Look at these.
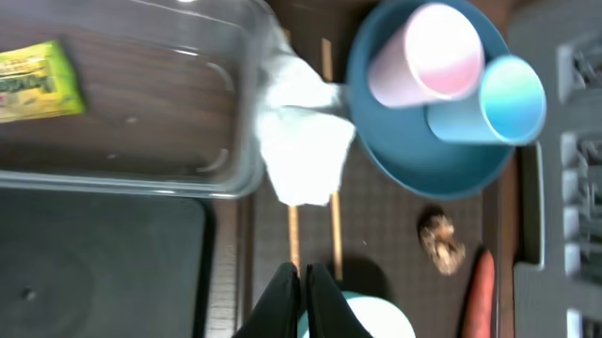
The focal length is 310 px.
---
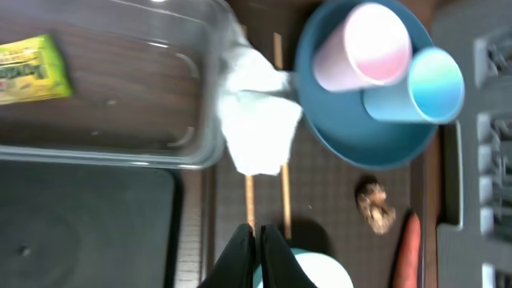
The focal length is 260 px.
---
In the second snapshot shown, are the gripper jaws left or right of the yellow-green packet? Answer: right
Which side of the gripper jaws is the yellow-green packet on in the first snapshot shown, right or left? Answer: left
